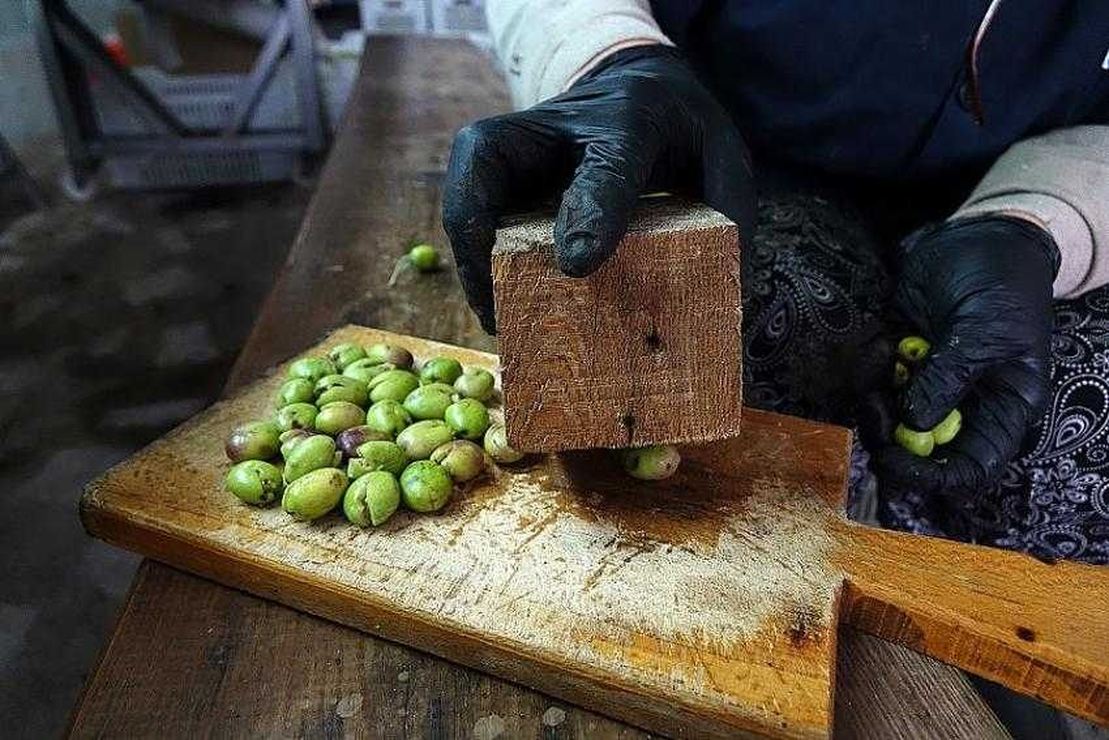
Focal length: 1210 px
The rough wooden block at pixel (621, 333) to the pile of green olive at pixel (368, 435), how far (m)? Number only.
0.128
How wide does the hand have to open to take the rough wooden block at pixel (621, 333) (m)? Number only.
0.102
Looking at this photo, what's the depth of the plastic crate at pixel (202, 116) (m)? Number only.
1.699
